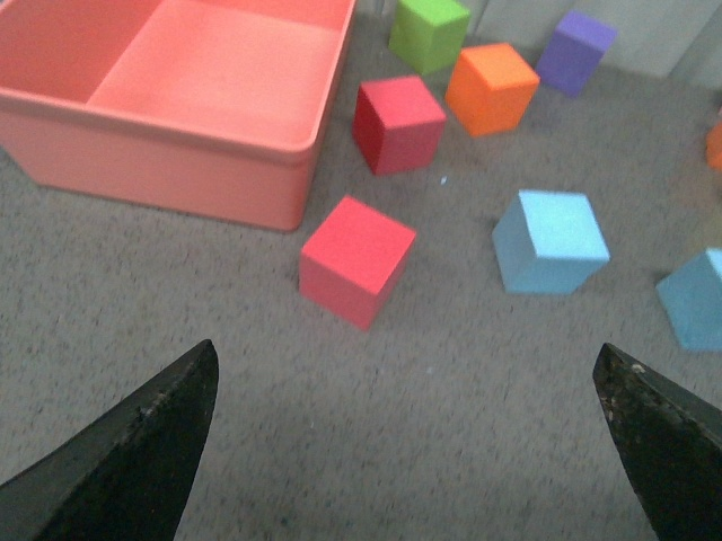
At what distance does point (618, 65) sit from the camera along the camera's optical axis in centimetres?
61.0

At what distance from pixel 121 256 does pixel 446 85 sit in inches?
15.62

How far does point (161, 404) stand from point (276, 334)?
255mm

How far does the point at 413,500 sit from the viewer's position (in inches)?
11.06

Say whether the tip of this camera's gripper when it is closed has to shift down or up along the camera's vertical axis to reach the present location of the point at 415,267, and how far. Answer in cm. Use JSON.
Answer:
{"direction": "up", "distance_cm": 2.6}

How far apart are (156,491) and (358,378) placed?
0.248 m

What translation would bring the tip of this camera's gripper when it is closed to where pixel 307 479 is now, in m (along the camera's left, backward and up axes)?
(0.043, -0.178, -0.108)

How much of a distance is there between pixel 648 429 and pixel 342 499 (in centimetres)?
22.9

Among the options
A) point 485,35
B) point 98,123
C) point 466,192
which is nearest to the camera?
point 98,123

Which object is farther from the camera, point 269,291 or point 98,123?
point 269,291

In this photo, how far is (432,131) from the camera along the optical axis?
0.400m

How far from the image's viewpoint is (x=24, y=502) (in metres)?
0.058

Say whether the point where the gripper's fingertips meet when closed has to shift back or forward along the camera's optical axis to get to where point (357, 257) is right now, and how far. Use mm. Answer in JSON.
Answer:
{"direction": "forward", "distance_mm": 201}

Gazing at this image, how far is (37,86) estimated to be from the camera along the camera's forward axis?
359 millimetres

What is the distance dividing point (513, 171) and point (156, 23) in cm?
43.3

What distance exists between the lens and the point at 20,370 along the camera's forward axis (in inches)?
11.43

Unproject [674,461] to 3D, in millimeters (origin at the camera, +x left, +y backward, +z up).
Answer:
(-55, -79, -33)

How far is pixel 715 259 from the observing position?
347 millimetres

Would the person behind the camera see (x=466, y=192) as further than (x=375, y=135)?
Yes

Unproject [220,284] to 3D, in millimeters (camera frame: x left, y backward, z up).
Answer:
(107, -345, -6)

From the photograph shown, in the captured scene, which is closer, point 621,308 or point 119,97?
point 621,308

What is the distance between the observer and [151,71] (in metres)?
0.462

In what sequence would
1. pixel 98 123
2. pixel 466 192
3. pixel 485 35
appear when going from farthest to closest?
1. pixel 485 35
2. pixel 466 192
3. pixel 98 123

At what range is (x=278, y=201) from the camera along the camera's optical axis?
33.7 centimetres

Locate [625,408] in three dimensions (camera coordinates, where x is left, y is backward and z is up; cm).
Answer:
(-5.4, -9.1, -2.7)

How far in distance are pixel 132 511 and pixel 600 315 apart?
391mm

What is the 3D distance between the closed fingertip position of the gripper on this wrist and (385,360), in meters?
0.233
